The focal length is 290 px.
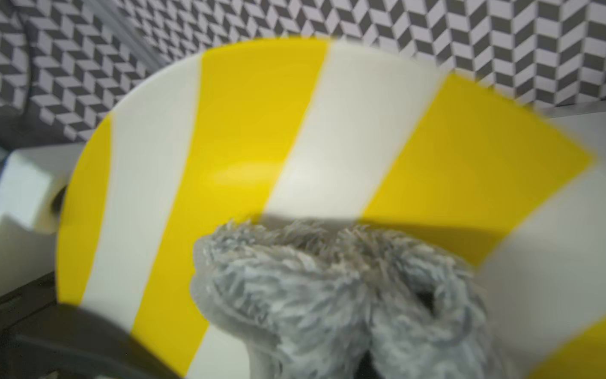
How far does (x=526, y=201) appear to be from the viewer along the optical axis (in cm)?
6.5

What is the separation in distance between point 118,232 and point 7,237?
0.174 feet

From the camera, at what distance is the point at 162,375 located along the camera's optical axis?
5.34 inches

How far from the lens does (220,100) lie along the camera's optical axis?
0.277 ft

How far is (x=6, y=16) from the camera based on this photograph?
0.477m

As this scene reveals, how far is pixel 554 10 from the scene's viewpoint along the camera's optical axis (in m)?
0.307

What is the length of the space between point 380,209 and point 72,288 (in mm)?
149

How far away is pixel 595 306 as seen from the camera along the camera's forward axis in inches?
2.43

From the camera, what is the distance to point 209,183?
94mm

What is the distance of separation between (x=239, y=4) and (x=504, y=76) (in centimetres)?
41.1

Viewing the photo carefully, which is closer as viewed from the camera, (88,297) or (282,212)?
(282,212)

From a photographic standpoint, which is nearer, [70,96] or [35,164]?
[35,164]

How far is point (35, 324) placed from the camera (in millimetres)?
132

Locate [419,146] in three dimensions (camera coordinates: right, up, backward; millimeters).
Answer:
(29, 10, -70)

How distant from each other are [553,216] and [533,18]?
38.6 cm

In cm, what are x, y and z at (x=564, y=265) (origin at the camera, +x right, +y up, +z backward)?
(6.0, -1.6, -6.5)
